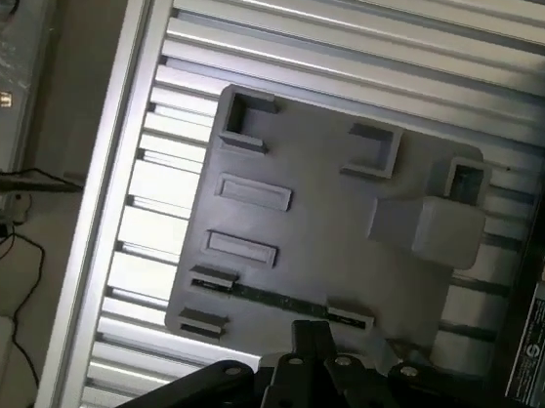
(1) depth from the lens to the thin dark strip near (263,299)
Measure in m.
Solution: 0.29
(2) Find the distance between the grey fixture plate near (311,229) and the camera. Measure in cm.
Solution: 31
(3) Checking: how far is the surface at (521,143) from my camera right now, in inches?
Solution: 12
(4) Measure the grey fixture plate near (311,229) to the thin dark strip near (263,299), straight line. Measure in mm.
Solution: 66
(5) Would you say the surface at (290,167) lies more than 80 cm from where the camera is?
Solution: Nope.
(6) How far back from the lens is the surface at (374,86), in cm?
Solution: 31
